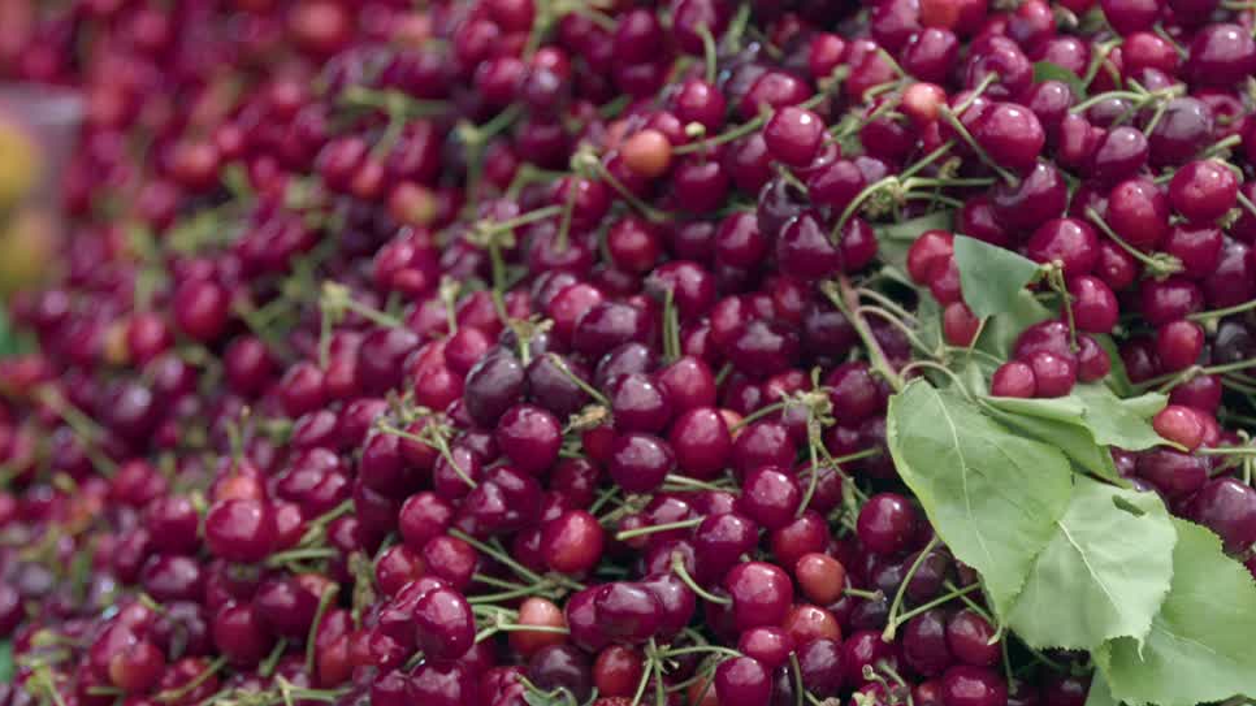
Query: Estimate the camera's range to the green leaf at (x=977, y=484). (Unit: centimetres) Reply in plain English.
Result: The distance between the lens and the green leaf at (x=977, y=484) is 74.6 centimetres.
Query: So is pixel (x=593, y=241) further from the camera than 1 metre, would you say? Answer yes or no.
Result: No.
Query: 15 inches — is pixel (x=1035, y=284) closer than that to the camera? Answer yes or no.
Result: No.
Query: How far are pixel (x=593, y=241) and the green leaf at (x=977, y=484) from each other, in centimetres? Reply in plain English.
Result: The direct distance between pixel (x=593, y=241) and the green leaf at (x=977, y=484) works out to 19.6 centimetres.
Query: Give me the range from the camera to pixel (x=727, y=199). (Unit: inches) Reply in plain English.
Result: Pixel (x=727, y=199) has a depth from the camera of 33.6 inches.
